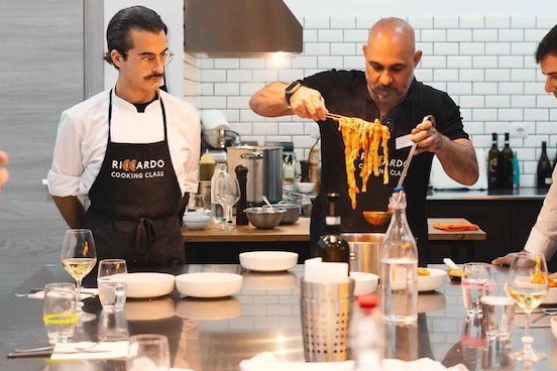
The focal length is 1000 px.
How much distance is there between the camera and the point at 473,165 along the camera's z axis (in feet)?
13.2

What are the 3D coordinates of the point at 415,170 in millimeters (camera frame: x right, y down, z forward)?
(560, -60, 4067)

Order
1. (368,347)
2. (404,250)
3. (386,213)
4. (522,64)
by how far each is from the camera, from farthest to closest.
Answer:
(522,64) > (386,213) > (404,250) > (368,347)

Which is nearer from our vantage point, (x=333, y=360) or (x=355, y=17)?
(x=333, y=360)

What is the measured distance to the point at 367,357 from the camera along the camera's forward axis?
146 centimetres

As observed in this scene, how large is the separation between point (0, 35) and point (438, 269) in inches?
128

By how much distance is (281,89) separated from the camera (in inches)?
164

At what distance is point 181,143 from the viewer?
438cm

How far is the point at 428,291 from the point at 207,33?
2959 millimetres

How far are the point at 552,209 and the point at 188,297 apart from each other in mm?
1833

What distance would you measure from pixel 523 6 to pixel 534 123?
0.88 metres

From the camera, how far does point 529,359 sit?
235 centimetres

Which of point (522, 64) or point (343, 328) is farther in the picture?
point (522, 64)

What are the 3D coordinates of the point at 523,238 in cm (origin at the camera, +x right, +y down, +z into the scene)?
(166, 36, 673)

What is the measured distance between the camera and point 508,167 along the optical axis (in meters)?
7.25

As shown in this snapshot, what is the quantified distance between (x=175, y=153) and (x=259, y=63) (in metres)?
3.17

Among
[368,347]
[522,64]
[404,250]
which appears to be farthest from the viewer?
[522,64]

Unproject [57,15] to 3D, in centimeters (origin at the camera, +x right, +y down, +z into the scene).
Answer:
(-126, -97, 568)

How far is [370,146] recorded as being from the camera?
3.96 meters

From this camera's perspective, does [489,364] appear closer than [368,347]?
No

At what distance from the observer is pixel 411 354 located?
2417mm

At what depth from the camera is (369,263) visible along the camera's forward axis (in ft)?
10.3

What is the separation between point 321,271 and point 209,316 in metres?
0.48
